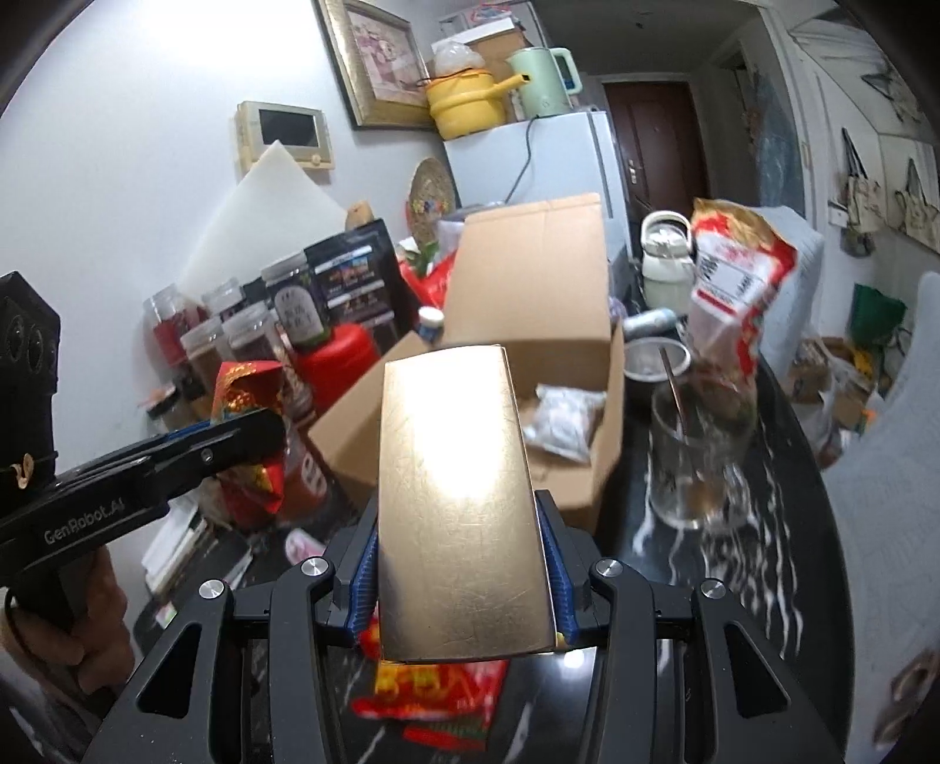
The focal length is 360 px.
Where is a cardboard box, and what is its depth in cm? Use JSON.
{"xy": [527, 290], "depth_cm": 45.3}
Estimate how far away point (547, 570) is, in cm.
8.3
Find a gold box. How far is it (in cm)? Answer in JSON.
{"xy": [462, 558], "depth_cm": 8.7}
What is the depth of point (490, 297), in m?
0.474
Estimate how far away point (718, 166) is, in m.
2.193
